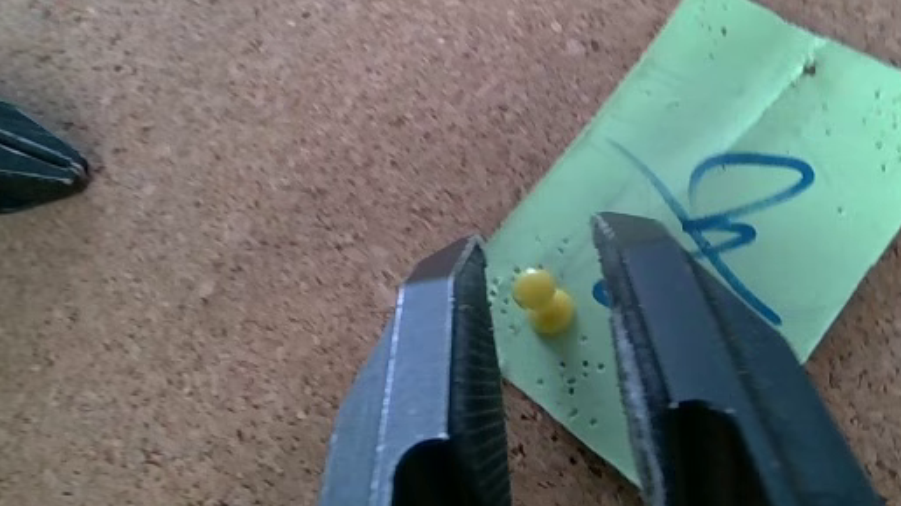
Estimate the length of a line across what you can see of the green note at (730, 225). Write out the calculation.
True size ≈ 5.3 cm
Edge pixels: (595, 117), (837, 311)
Apparent size = √((837 − 595)² + (311 − 117)²) = 310 px
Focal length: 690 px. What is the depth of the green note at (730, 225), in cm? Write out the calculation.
Distance = focal length × true size ÷ apparent size = 690 × 5.3 ÷ 310 = 11.8 cm
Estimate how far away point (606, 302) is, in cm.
11.5
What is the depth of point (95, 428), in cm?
12.3
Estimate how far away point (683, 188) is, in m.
0.120
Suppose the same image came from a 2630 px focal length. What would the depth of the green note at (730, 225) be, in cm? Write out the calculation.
Distance = focal length × true size ÷ apparent size = 2630 × 5.3 ÷ 310 = 45.0 cm
